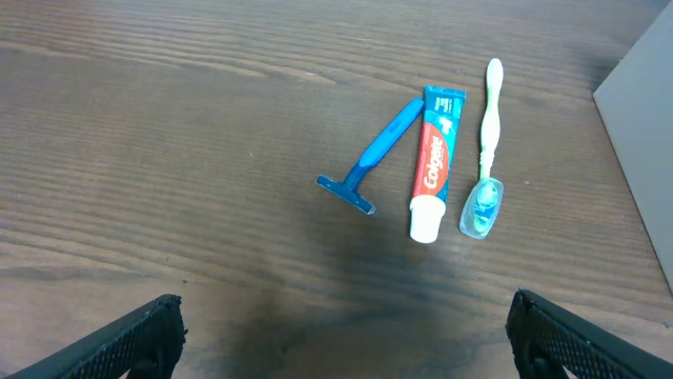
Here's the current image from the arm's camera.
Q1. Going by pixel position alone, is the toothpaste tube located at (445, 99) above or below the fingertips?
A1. above

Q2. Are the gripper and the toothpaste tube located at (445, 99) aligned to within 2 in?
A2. no

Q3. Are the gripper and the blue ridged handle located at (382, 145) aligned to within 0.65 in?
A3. no

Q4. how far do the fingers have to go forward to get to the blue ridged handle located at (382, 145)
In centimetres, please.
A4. around 15.7 cm

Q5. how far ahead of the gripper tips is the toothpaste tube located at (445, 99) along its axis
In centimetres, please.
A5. around 20.5 cm

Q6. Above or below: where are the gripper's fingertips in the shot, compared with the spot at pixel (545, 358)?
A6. above

